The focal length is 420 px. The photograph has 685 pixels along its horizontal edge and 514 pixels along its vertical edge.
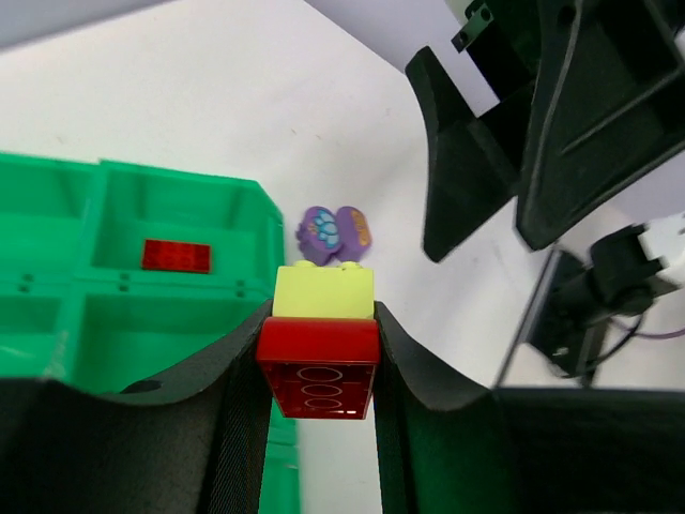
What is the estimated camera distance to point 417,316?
49.7 cm

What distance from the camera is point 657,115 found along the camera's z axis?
155 millimetres

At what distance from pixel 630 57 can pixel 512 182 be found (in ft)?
0.306

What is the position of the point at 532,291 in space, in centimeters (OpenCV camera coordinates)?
(26.7, 4.4, 58.1)

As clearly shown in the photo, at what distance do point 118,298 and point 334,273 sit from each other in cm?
25.1

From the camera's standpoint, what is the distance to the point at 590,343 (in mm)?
554

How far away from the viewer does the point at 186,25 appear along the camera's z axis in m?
0.622

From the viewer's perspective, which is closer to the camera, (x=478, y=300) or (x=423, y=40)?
(x=478, y=300)

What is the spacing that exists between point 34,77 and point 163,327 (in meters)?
0.356

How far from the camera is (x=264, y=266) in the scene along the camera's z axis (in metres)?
0.427

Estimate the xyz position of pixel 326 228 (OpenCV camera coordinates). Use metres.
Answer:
(-0.016, -0.036, 0.478)

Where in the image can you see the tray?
[65,342]

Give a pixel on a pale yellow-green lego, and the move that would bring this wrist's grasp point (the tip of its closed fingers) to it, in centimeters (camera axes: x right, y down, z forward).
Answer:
(323, 293), offset (0.0, -0.7, -1.7)

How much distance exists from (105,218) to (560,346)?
53.5 centimetres

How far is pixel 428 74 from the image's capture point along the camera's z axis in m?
0.230

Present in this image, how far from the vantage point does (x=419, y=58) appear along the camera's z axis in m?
0.233

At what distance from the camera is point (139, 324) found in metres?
0.364

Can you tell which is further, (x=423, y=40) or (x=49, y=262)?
(x=423, y=40)

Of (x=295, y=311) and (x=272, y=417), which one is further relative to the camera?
(x=272, y=417)

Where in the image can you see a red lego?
[318, 364]
